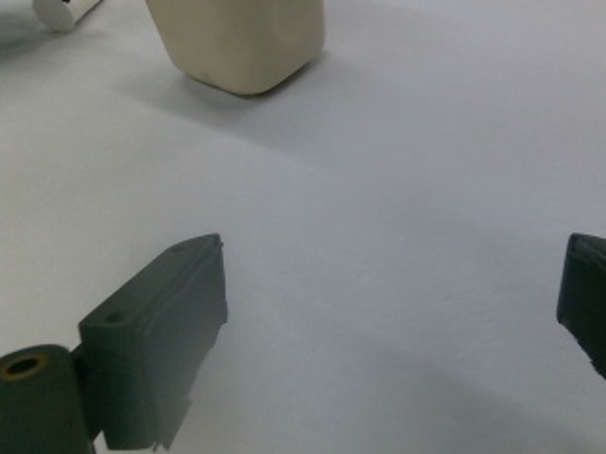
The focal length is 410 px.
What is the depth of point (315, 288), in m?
0.16
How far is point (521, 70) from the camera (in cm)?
25.4
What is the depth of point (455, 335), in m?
0.15
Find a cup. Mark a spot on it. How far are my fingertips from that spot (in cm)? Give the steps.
Where the fingertips would meet: pixel (387, 258), depth ≈ 11.2 cm
Cup: pixel (237, 38), depth ≈ 20.9 cm
Ahead = object depth - fingertip depth = 20.9 - 11.2 = 9.7 cm
Right of the fingertips ≈ -6.9 cm
Down from the fingertips ≈ -10.5 cm
Total distance = √(ahead² + right² + down²) = √(9.7² + (-6.9)² + (-10.5)²) = 15.9 cm
